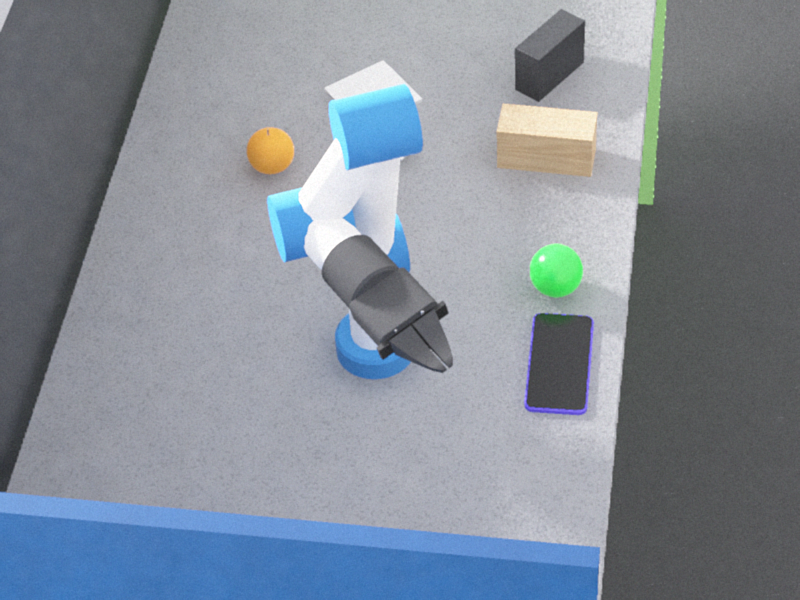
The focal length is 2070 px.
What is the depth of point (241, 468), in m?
2.442
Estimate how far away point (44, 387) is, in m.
2.540
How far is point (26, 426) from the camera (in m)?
2.565
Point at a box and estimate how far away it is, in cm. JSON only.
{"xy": [549, 55], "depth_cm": 280.7}
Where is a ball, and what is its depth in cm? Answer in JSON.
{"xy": [556, 270], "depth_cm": 255.5}
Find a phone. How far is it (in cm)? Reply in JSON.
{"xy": [559, 364], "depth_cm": 251.8}
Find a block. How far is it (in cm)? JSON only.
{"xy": [546, 140], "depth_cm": 271.1}
